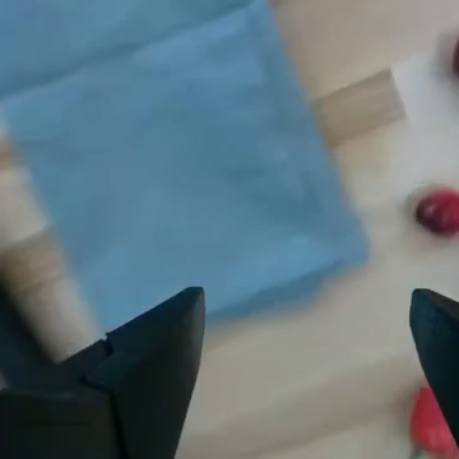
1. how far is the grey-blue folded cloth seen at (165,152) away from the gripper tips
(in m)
~0.100 meters.
